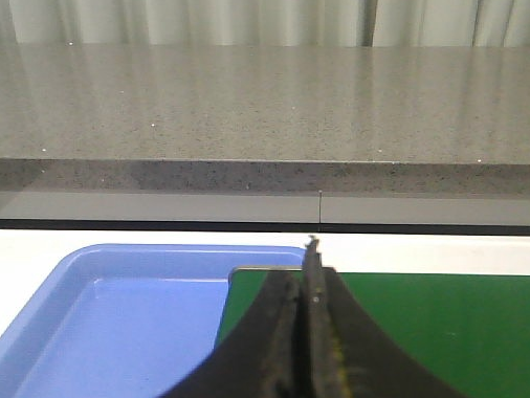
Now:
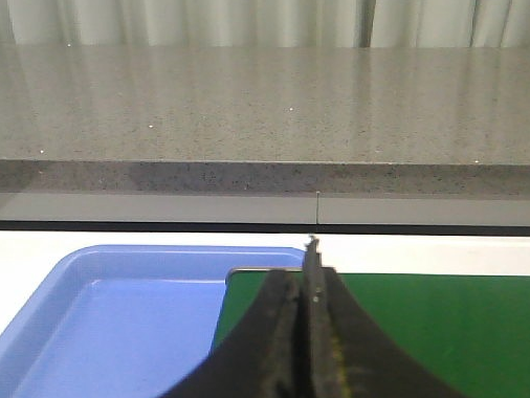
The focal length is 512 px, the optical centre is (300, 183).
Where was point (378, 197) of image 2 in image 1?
[380, 196]
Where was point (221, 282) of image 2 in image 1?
[223, 281]
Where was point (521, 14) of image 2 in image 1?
[523, 12]
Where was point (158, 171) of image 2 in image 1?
[160, 170]
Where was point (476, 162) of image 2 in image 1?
[479, 162]
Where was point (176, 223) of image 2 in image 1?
[178, 222]
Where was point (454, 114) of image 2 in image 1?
[456, 113]
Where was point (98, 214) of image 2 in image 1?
[100, 213]
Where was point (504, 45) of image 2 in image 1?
[507, 44]
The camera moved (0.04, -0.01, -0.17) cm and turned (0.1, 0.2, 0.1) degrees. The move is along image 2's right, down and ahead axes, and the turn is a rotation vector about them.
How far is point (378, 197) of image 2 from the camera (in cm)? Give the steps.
In image 1: (380, 196)
Lens distortion: small
With the camera's turn undone = (380, 196) rotated by (-0.1, -0.2, -0.1) degrees = (378, 197)
Shift in x = 378 - 378 = 0 px, too small to triangulate
Depth ≈ 59.8 cm
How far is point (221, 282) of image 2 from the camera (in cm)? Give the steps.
In image 1: (223, 281)
Lens distortion: small
With the camera's turn undone = (223, 281) rotated by (-0.1, -0.2, -0.1) degrees = (221, 282)
Shift in x = 221 - 221 = 0 px, too small to triangulate
Depth ≈ 52.9 cm
